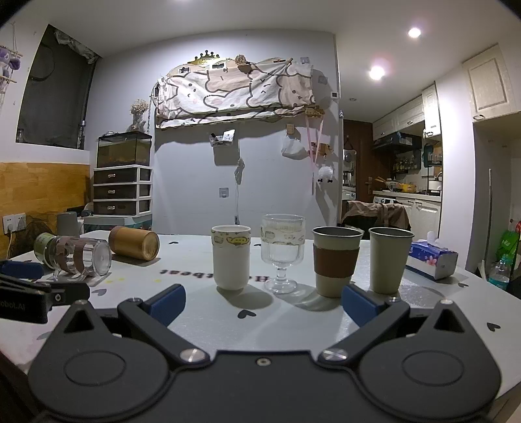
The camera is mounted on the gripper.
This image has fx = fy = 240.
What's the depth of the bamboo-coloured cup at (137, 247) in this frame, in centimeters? roughly 48.5 centimeters
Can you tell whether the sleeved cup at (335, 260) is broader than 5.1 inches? nope
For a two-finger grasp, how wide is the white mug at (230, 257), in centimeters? roughly 5.9 centimeters
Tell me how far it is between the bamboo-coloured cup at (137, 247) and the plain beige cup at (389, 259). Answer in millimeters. roughly 503 millimeters
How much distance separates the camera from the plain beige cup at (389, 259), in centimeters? roughly 35.4 centimeters
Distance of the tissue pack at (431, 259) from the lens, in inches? roughly 15.8 inches
